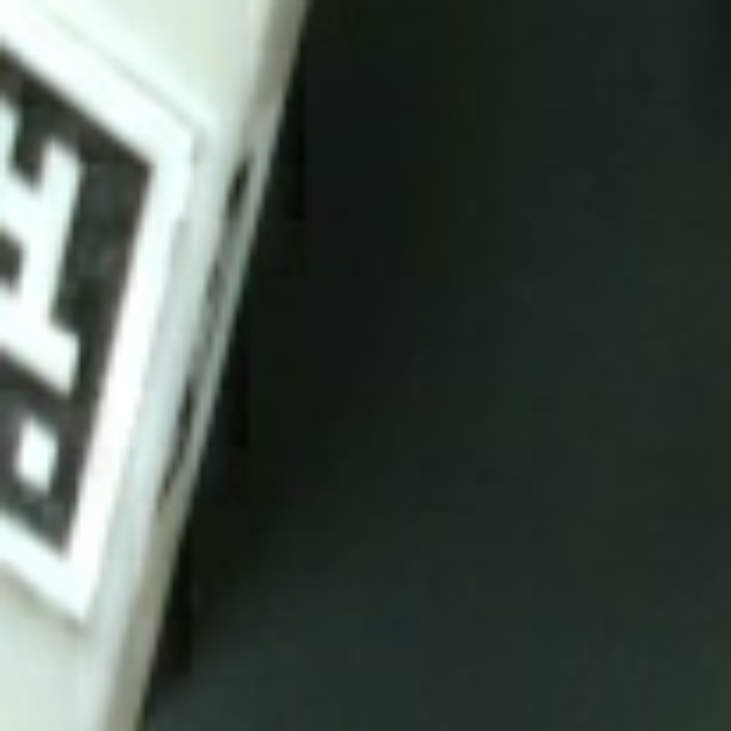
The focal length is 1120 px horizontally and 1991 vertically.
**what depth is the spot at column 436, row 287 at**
Roughly 12.0 centimeters.

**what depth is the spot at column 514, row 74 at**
Roughly 11.7 centimeters.

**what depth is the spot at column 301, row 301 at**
Roughly 12.1 centimeters.

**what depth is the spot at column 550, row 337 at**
Roughly 12.0 centimeters.

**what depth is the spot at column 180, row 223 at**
Roughly 9.1 centimeters.

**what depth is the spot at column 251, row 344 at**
Roughly 12.2 centimeters.

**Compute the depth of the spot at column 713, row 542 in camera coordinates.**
The depth is 12.2 centimeters.

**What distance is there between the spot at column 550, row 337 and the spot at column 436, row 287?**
About 1.3 centimeters, straight-line.

